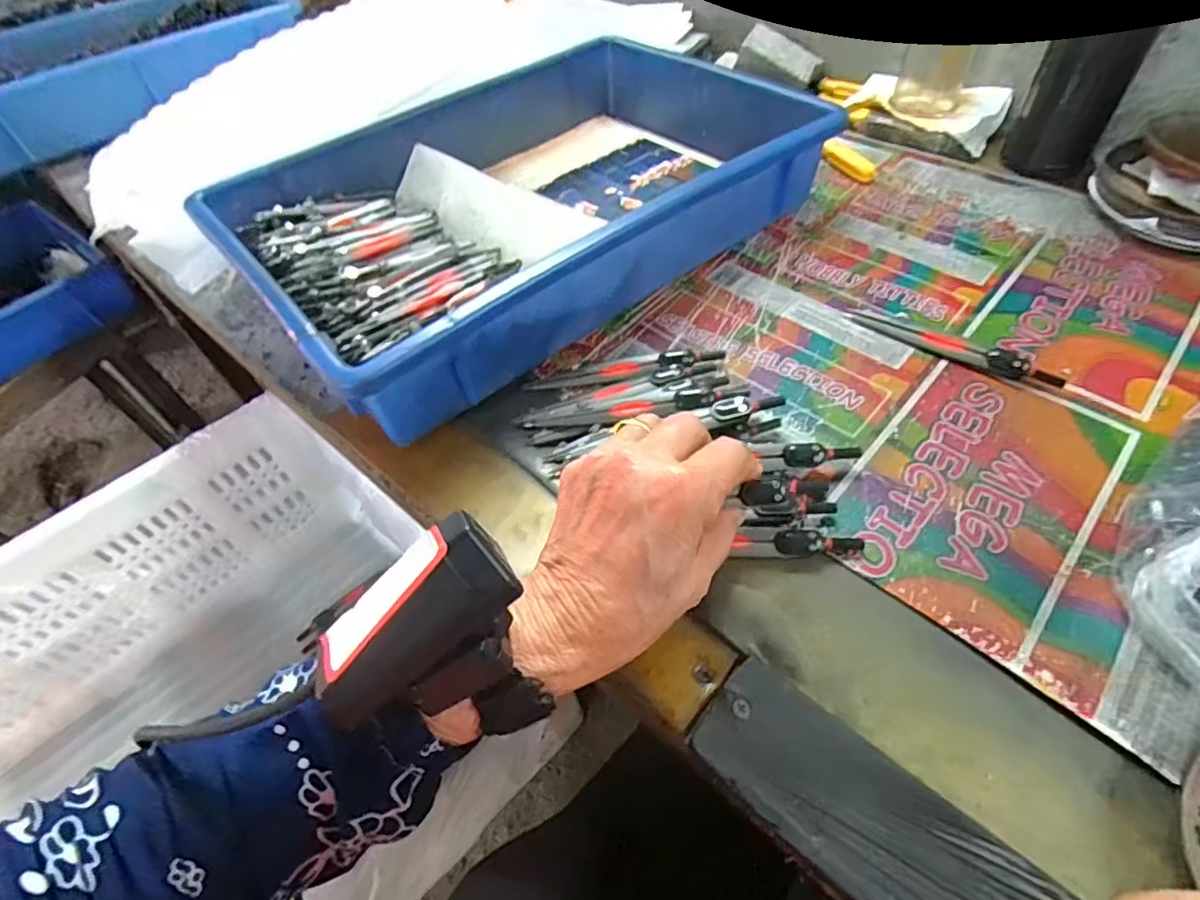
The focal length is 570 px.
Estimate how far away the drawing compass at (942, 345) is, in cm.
37.1
